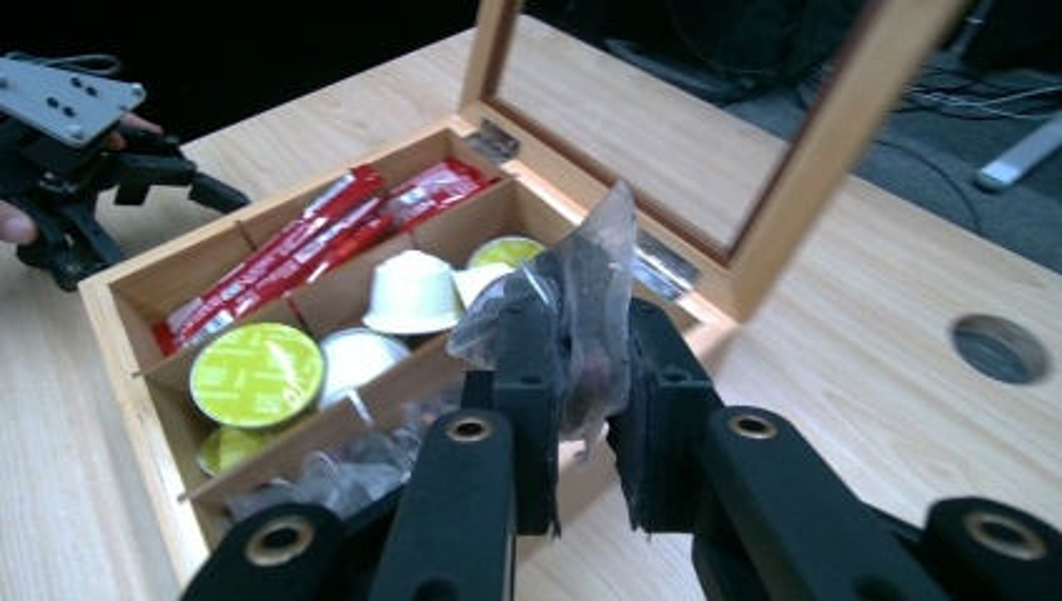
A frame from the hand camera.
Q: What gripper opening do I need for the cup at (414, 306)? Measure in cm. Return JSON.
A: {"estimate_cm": 4.1}
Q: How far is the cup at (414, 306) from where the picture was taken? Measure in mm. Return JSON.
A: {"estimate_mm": 261}
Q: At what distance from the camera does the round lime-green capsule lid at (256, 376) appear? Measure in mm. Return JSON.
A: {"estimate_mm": 235}
